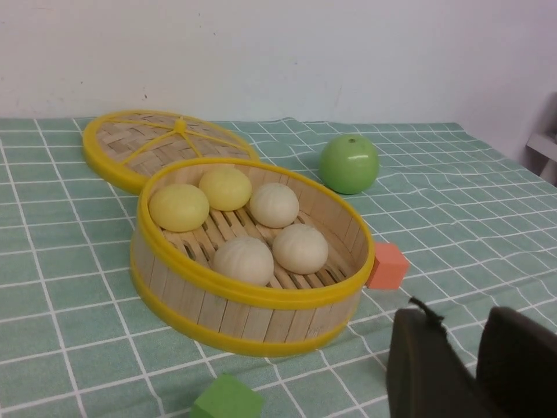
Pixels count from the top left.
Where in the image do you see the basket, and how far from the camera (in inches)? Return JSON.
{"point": [250, 295], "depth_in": 15.2}
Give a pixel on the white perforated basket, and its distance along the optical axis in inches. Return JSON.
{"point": null, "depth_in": null}
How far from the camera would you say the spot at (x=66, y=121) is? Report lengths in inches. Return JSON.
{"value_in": 26.8}
